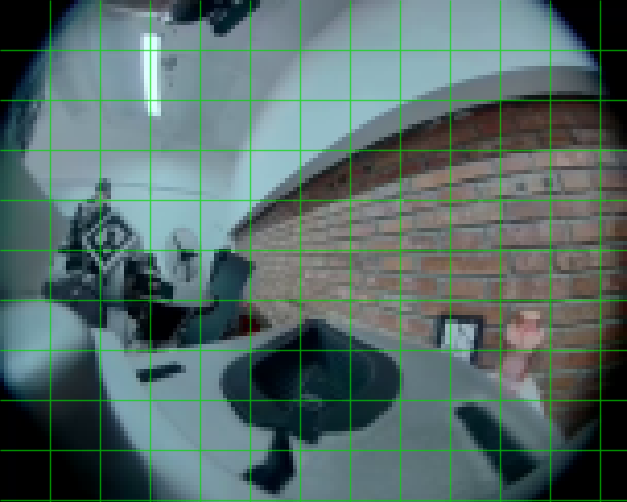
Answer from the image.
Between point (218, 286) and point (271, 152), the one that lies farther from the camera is point (271, 152).
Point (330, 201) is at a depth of 0.65 m.
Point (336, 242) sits 0.60 m from the camera.
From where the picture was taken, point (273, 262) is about 1.07 m away.
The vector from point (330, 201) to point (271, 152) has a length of 0.63 m.
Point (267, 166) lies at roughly 0.93 m from the camera.
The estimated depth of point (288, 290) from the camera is 0.88 m.
